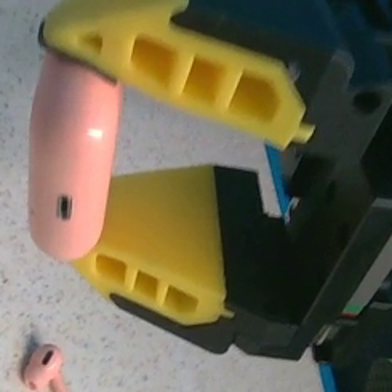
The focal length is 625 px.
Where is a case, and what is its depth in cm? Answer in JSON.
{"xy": [74, 162], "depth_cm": 14.7}
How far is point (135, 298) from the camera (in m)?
0.19
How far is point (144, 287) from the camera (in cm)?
19.0
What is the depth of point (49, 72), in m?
0.15
